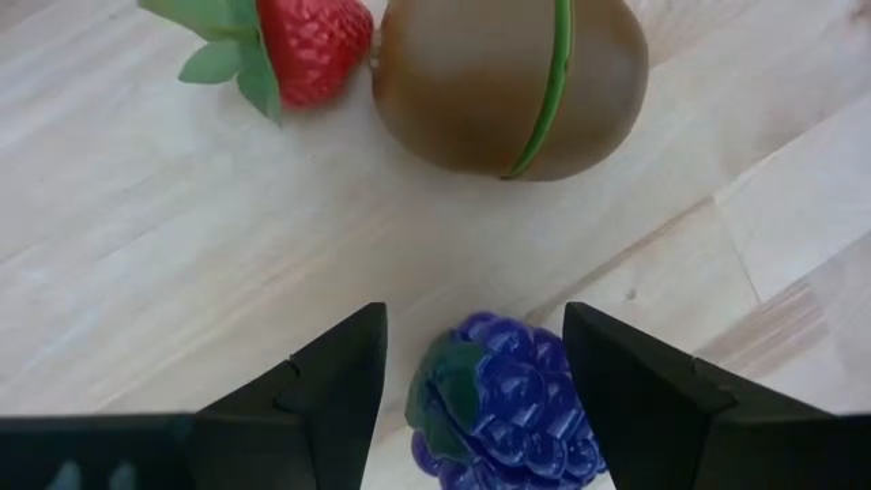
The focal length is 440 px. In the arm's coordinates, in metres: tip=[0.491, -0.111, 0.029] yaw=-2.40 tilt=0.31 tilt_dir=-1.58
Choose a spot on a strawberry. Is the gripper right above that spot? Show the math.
Strawberry: at (289, 45)
Where the gripper would land: (477, 323)
Error right in the image: about -0.044 m
Error up in the image: about 0.065 m
Image right, in the arm's axes = (cos(yaw), sin(yaw)) = (cos(-2.40), sin(-2.40)) = (-0.737, -0.675)
Image up, in the arm's axes = (-sin(yaw), cos(yaw)) = (0.675, -0.737)
Move = error right * image right + error up * image up = -0.044 * (-0.737, -0.675) + 0.065 * (0.675, -0.737) = (0.076, -0.018) m
New position = tip + move = (0.491, -0.111) + (0.076, -0.018) = (0.567, -0.129) m
Length of the move = sqrt(0.076^2 + (-0.018)^2) = 0.078 m
Lined up (within 0.02 m)? 0.078 >= 0.02, so no
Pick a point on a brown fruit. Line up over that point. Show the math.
Brown fruit: at (464, 80)
Where the gripper would land: (477, 323)
Error right in the image: about -0.008 m
Error up in the image: about 0.055 m
Image right, in the arm's axes = (cos(yaw), sin(yaw)) = (cos(-2.40), sin(-2.40)) = (-0.737, -0.675)
Image up, in the arm's axes = (-sin(yaw), cos(yaw)) = (0.675, -0.737)
Move = error right * image right + error up * image up = -0.008 * (-0.737, -0.675) + 0.055 * (0.675, -0.737) = (0.043, -0.035) m
New position = tip + move = (0.491, -0.111) + (0.043, -0.035) = (0.534, -0.146) m
Length of the move = sqrt(0.043^2 + (-0.035)^2) = 0.055 m
Lined up already (within 0.02 m)? 0.055 >= 0.02, so no
